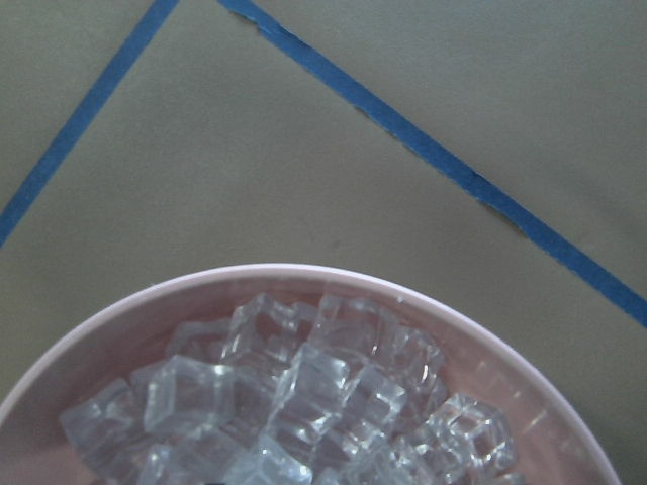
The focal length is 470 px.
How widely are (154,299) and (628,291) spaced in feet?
0.676

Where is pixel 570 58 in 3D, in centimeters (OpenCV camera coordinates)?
(11.4, -8.5, 21.6)

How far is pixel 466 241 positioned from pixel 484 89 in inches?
2.84

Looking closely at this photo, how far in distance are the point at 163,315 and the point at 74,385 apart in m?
0.036

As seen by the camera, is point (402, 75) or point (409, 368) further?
point (402, 75)

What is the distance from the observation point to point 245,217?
0.750ft

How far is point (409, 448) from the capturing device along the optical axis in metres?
0.168

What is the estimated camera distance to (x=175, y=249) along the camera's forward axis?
0.760 ft

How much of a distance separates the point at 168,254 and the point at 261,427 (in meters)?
0.103

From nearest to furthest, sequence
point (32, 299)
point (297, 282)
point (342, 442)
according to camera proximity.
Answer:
1. point (297, 282)
2. point (342, 442)
3. point (32, 299)

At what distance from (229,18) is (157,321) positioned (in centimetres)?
15.2

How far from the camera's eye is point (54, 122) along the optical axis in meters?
0.236

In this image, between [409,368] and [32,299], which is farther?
[32,299]

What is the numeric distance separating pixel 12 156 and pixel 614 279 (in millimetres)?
300

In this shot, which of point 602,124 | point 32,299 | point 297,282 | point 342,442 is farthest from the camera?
point 32,299

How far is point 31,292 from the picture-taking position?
0.238 meters

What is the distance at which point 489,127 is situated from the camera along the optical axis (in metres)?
0.219

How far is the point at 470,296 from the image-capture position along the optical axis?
0.725ft

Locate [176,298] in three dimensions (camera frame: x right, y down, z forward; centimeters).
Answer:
(-4.5, 1.7, 14.1)

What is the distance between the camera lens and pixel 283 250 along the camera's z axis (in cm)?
22.7

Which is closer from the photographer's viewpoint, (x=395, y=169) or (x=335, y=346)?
(x=335, y=346)

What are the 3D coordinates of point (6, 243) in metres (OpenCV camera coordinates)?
(-0.163, 0.001, 0.239)

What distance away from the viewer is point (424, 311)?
0.412 feet
